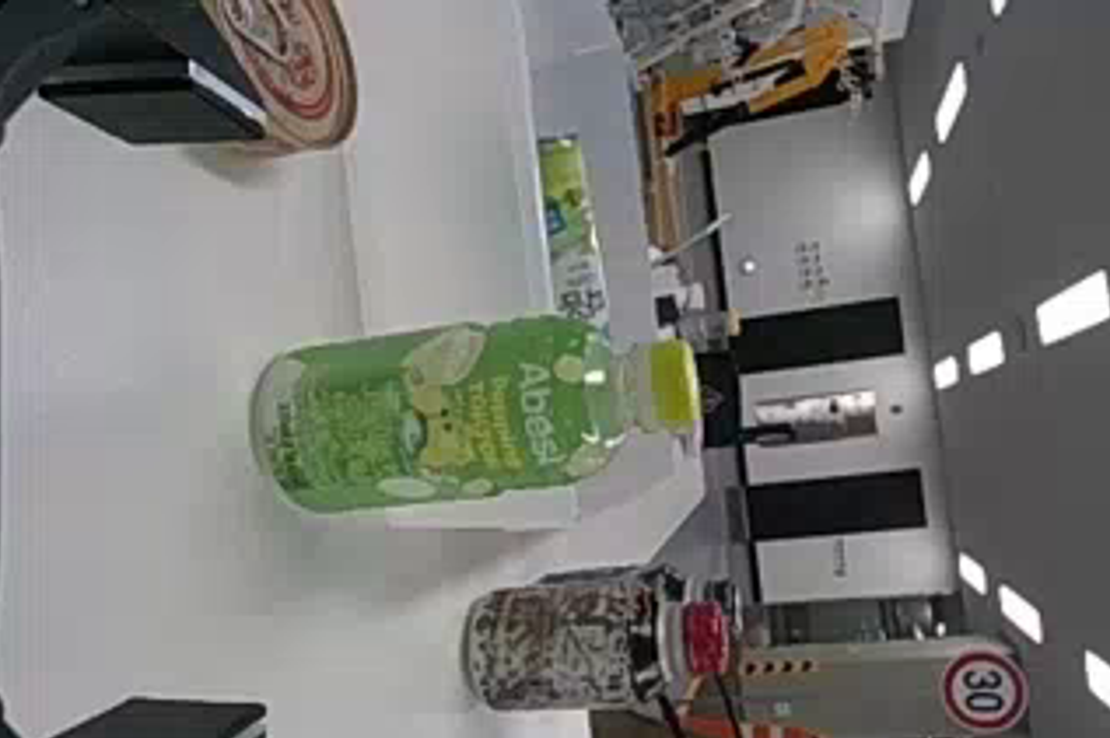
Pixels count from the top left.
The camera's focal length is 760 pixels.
- How wide does the hand have to open to take the upright yellow-capped bottle located at (x=442, y=421)?
- 2.4 inches
- closer to camera: the red-capped bottle located at (x=562, y=645) or the round tin?
- the round tin
- Measure longest side of the upright yellow-capped bottle located at (x=442, y=421).
- 5.8 inches
- Let me check the distance from the red-capped bottle located at (x=562, y=645) to the upright yellow-capped bottle located at (x=442, y=421).
- 7.0 inches
